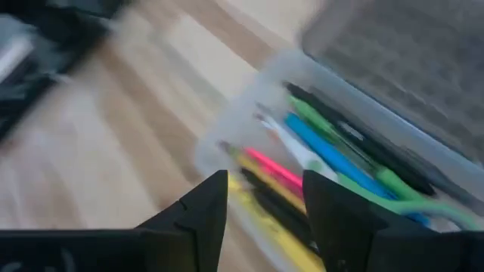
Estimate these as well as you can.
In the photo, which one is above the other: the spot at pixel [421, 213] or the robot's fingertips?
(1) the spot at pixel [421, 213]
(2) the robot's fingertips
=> 2
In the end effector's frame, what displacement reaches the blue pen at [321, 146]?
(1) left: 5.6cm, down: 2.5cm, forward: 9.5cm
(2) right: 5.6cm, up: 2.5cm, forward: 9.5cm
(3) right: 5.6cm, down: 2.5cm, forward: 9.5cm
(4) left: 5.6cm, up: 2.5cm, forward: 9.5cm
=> 3
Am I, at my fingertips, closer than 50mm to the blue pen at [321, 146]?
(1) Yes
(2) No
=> 2
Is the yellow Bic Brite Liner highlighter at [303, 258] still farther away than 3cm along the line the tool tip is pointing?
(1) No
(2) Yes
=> 2
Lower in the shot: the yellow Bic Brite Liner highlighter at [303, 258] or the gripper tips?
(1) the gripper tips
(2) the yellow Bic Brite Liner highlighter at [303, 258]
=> 2
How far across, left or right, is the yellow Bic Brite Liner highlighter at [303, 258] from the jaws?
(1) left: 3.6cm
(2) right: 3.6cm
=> 2
